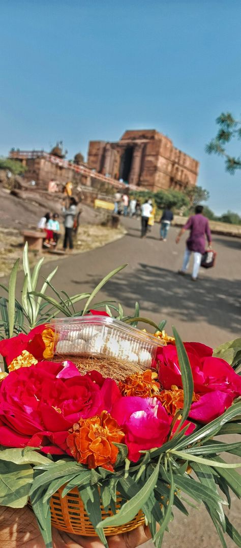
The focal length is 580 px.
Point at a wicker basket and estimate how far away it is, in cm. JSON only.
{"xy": [79, 518], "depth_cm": 61.6}
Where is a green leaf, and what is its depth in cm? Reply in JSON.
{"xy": [184, 377], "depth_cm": 57.9}
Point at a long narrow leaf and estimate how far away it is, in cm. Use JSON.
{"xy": [168, 512], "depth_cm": 54.7}
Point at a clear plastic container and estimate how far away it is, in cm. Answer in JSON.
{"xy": [103, 339], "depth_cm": 71.2}
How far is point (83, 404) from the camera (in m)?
0.62
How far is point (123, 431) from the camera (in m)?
0.62
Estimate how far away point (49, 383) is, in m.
0.64
